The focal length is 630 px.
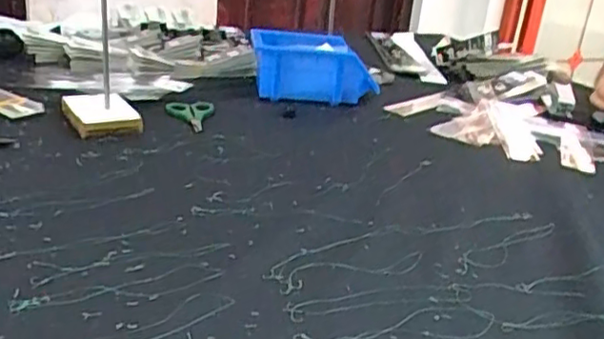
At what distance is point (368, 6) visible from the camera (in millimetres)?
2437

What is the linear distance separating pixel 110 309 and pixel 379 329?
0.18 meters

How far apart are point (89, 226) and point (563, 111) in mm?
743

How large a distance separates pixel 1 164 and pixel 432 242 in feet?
1.36

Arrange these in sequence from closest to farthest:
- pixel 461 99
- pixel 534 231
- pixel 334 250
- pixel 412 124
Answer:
pixel 334 250
pixel 534 231
pixel 412 124
pixel 461 99

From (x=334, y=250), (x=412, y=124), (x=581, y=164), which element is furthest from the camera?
(x=412, y=124)

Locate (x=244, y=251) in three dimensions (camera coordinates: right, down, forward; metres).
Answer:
(-0.047, 0.067, 0.516)

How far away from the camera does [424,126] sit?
0.90 meters

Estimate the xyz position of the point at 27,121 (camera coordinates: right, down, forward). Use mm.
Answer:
(-308, -54, 711)

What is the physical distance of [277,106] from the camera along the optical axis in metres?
0.88

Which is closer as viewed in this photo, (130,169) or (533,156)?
(130,169)

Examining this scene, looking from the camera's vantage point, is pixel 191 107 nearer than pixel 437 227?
No

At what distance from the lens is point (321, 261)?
20.34 inches

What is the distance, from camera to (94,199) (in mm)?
564

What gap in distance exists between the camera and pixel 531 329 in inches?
18.07

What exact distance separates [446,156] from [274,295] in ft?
1.25

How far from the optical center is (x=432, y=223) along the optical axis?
58.9 cm

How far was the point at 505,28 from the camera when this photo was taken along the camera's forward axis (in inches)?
100.00

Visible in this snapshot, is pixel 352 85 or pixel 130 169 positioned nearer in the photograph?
pixel 130 169

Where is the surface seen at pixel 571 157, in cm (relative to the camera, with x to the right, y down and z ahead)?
(34.0, -1.5, 80.1)

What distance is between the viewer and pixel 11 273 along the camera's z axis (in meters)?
0.46

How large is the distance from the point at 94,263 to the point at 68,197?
114 mm

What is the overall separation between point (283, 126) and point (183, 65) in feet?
0.70
